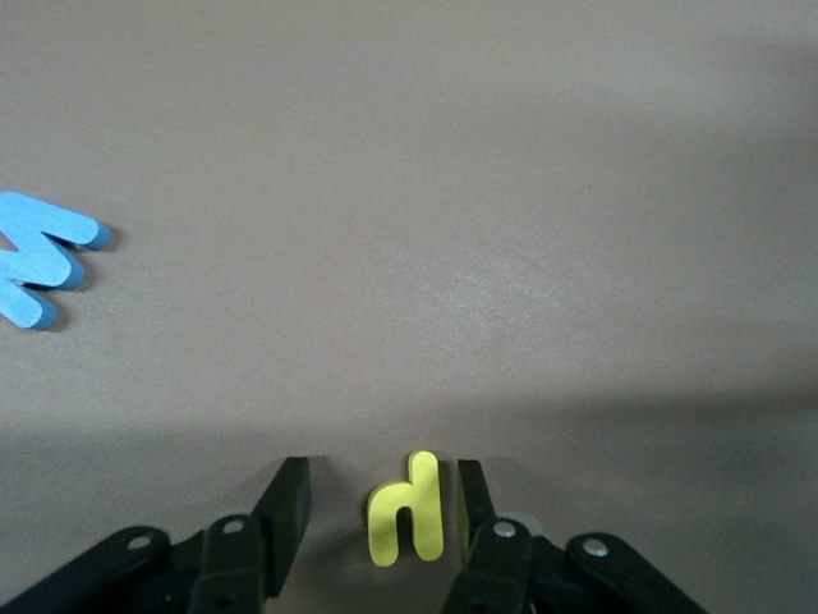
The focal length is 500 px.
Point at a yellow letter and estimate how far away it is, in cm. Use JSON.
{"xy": [418, 493], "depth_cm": 15.5}
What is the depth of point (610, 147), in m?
0.191
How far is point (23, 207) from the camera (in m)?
0.150
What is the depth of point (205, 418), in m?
0.157
